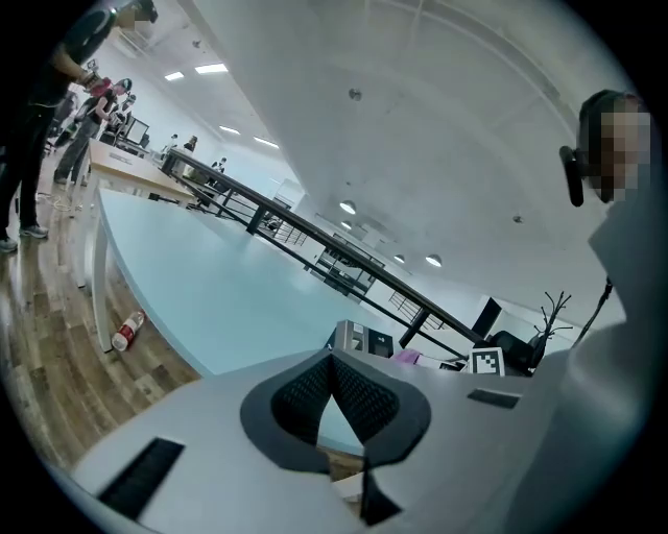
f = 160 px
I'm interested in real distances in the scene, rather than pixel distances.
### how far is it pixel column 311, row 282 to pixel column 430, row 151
Approx. 3.29 m

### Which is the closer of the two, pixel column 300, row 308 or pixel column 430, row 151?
Pixel column 300, row 308

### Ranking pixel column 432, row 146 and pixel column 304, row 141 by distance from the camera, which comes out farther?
Pixel column 304, row 141

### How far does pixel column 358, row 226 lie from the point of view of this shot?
Approx. 7.17 m

